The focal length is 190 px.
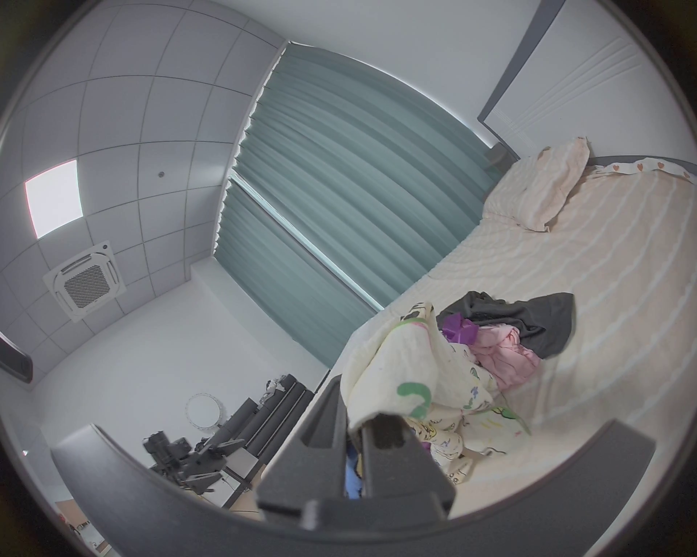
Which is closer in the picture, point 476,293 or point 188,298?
point 476,293

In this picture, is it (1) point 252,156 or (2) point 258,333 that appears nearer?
(1) point 252,156

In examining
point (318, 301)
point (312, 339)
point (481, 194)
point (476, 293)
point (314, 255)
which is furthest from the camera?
point (312, 339)

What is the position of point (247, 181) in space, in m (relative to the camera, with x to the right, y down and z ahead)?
(-1.237, -1.199, 1.992)

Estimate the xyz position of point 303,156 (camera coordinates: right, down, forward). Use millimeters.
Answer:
(-431, -1204, 1621)

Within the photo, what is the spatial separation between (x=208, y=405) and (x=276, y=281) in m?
1.99

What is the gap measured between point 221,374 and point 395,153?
3.38 meters

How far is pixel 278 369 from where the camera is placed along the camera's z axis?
8.482 feet

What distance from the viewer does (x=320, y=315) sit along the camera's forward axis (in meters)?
2.42

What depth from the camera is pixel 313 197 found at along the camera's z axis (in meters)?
1.77

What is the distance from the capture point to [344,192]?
5.394ft

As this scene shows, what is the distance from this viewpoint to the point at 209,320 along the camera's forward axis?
2.57 m

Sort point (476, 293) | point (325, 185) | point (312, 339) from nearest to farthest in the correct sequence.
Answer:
point (476, 293) → point (325, 185) → point (312, 339)

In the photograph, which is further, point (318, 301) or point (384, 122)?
point (318, 301)

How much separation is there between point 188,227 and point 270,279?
142.2 cm

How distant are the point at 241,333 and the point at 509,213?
3.26 meters

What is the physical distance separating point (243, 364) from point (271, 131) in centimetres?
310.7

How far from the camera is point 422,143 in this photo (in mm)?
1230

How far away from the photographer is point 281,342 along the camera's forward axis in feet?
8.93

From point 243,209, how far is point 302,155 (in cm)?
113.7

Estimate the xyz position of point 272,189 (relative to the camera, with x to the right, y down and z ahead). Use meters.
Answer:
(-0.840, -1.009, 1.904)

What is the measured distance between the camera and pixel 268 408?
2016 mm

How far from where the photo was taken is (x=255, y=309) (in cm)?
281.2
